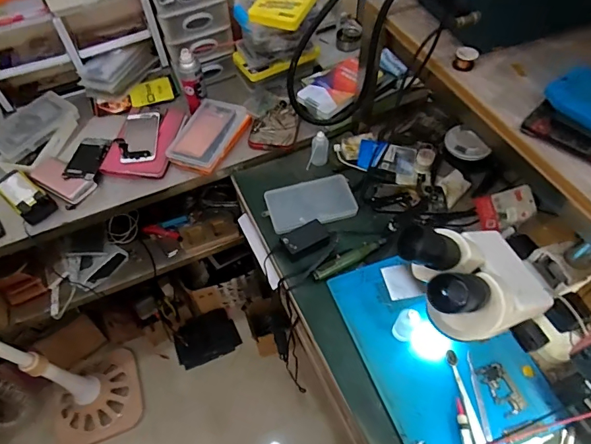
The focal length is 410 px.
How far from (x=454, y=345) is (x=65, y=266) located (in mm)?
906

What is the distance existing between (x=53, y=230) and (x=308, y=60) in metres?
0.667

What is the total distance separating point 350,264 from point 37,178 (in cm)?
67.7

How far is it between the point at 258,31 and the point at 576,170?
660 mm

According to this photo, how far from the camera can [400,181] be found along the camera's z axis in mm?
878

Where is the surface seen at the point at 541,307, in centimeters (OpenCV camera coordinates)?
(28.2, 10.0, 48.2)

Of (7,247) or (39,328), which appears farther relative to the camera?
(39,328)

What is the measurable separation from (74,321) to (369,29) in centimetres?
121.7

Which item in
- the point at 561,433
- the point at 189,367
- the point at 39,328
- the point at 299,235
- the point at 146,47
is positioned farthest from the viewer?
the point at 189,367

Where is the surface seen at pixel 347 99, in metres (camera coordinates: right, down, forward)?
(0.111, -0.263, 0.923)

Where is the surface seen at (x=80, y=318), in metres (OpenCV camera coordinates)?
(-0.723, 0.324, 1.310)

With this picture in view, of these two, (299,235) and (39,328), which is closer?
(299,235)

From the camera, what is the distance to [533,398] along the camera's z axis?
0.621 m

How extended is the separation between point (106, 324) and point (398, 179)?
1.078 metres

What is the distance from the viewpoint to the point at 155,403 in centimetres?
134.7

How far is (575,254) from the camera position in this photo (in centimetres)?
56.5

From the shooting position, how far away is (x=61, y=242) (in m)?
0.984

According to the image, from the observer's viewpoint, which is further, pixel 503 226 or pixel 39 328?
pixel 39 328

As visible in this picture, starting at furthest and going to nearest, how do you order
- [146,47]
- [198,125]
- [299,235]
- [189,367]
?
[189,367] > [146,47] > [198,125] > [299,235]

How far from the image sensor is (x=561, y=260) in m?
0.570

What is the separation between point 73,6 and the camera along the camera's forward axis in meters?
0.897

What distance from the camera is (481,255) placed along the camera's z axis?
1.580 ft

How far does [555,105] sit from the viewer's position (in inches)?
20.96
